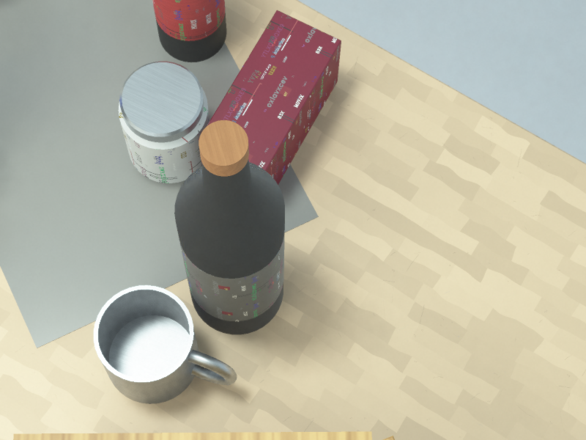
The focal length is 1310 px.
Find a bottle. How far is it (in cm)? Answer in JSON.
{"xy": [231, 234], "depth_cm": 86.8}
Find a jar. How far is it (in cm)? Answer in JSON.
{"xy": [163, 120], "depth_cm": 102.0}
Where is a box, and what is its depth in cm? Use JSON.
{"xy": [281, 90], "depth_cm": 105.3}
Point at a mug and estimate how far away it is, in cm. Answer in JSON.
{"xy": [152, 346], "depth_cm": 105.5}
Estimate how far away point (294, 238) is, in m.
1.092
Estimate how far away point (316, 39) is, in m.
1.069
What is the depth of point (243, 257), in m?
0.886
